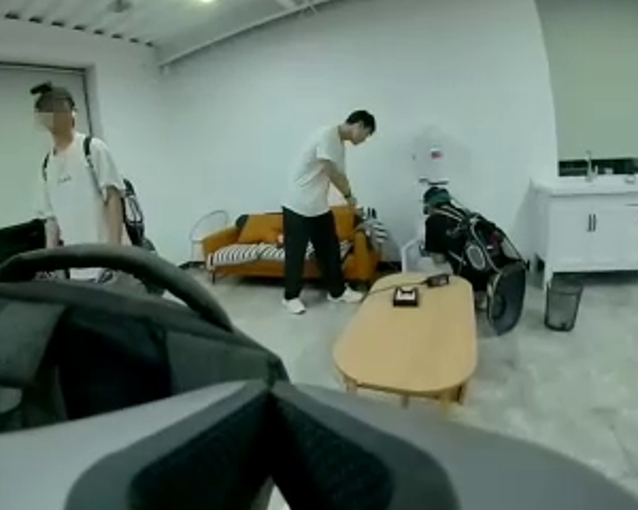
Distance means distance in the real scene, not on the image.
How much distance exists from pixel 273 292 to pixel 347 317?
2.754 ft

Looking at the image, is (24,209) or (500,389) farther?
(24,209)

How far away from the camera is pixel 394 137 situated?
2.65 m

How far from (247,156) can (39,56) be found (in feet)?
7.18

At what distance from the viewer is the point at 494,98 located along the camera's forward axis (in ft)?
7.50

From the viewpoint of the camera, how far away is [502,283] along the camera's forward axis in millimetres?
1712

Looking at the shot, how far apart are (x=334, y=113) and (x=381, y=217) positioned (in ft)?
3.39

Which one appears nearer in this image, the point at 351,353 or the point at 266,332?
the point at 351,353

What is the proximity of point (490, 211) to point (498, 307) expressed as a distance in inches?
44.85

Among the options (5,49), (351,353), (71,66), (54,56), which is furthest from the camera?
(71,66)

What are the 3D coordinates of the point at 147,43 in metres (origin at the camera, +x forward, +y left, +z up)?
(2.831, 1.858, 2.343)

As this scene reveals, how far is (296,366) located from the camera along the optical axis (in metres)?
1.75

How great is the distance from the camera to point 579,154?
223.4 centimetres

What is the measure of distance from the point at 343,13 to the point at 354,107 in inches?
34.23

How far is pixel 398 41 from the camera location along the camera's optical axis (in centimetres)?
237.5

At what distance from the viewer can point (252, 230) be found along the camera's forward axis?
3152 mm

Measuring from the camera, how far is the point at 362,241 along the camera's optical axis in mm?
2423

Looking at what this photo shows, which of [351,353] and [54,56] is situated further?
[54,56]

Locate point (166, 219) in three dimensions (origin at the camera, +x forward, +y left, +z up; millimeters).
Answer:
(3397, 1724, 388)

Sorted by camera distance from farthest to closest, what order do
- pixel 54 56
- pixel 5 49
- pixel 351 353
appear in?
pixel 54 56
pixel 5 49
pixel 351 353

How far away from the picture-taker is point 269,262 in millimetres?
2748

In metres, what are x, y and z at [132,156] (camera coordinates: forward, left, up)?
(2.946, 1.941, 1.029)

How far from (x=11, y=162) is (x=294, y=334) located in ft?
8.89
